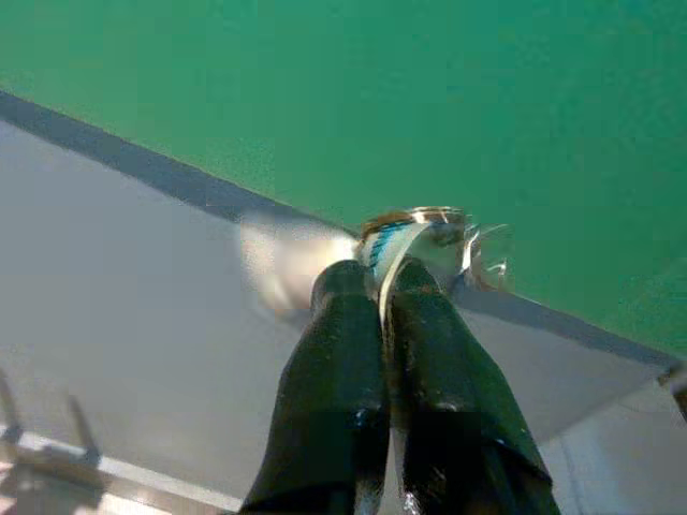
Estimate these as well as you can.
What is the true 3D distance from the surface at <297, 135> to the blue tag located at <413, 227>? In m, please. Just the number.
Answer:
0.139
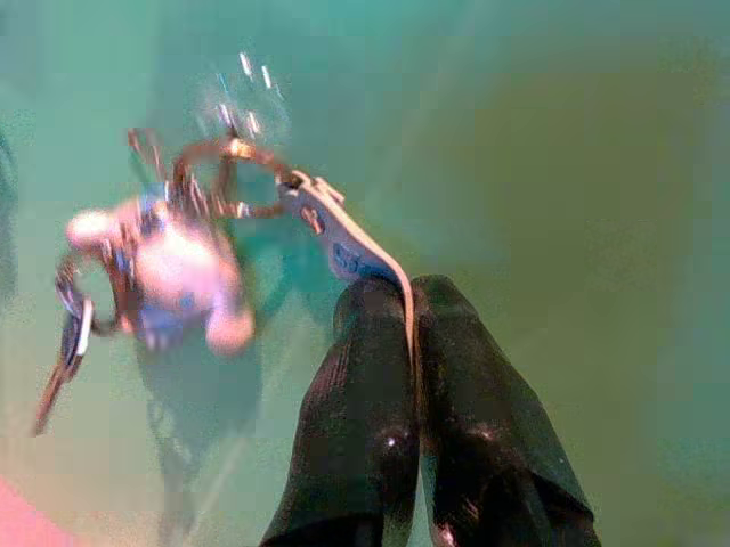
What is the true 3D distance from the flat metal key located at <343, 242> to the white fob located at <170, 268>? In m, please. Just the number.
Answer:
0.044
